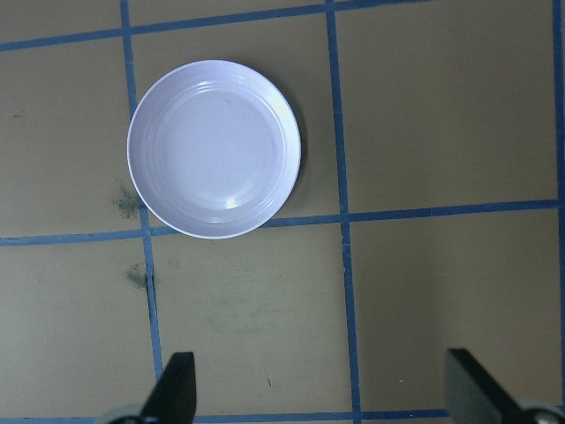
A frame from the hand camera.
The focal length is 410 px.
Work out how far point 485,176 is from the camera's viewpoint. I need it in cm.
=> The depth of point 485,176 is 45.8 centimetres.
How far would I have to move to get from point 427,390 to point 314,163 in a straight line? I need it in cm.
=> Straight-line distance, point 427,390 to point 314,163: 29.8 centimetres.
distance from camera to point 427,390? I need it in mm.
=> Relative to the camera, point 427,390 sits at a depth of 480 millimetres.
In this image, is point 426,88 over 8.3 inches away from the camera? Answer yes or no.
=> yes
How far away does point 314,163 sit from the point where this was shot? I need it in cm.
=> In this image, the depth of point 314,163 is roughly 47.4 centimetres.
